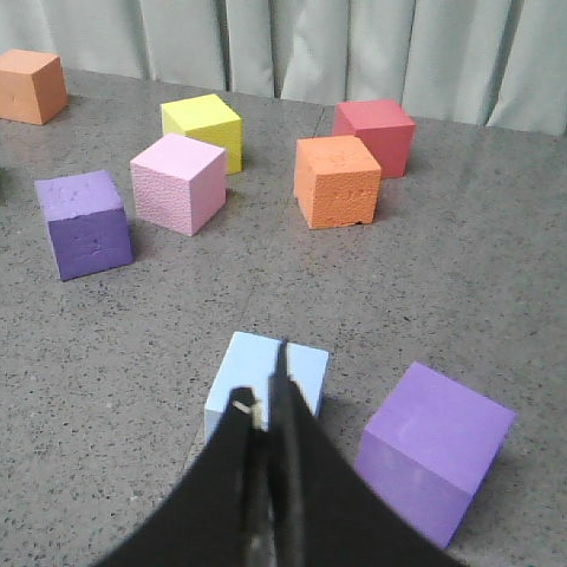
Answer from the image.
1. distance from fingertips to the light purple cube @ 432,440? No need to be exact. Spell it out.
twenty-one centimetres
